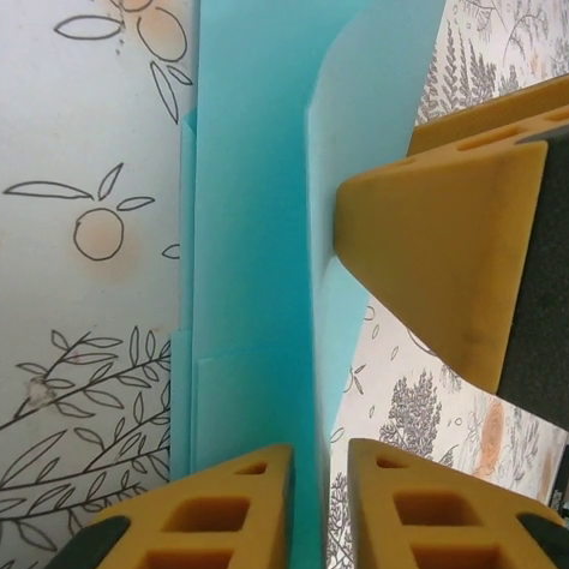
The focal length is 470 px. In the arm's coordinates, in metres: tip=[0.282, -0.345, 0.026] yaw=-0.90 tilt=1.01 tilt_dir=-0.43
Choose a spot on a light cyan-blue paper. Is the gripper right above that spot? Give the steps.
Light cyan-blue paper: pixel (310, 84)
Where the gripper would land: (321, 464)
Gap right in the image ≈ 0.009 m (as if seen from straight overhead; perspective puts the point's pixel left of the landing spot)
Gap up in the image ≈ 0.079 m
Image right, in the arm's axes = (cos(yaw), sin(yaw)) = (cos(-0.90), sin(-0.90)) = (0.622, -0.783)
Image up, in the arm's axes = (-sin(yaw), cos(yaw)) = (0.783, 0.622)
Move = gap right × image right + gap up × image up = 0.009 × (0.622, -0.783) + 0.079 × (0.783, 0.622) = (0.067, 0.042) m
Target = tip + move = (0.282, -0.345) + (0.067, 0.042) = (0.349, -0.303) m
Length of the move = √(0.067² + 0.042²) = 0.079 m
Lined up (within 0.02 m)? 0.079 ≥ 0.02, so no
